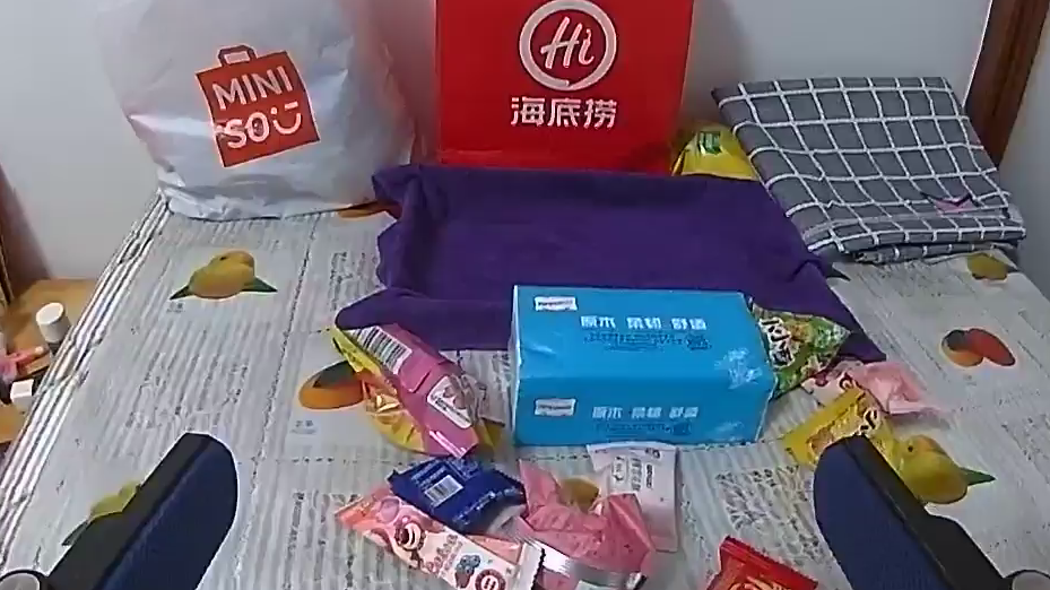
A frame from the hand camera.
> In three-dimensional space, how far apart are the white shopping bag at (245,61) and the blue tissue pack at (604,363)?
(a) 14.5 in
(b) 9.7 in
(a)
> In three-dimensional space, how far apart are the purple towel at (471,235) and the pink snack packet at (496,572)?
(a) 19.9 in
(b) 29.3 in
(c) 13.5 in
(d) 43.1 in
(c)
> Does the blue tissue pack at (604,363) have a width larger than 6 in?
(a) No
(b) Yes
(a)
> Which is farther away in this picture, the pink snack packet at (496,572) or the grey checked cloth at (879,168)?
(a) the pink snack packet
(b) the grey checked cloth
(b)
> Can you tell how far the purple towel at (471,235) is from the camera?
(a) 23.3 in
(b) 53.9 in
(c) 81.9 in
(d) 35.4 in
(a)
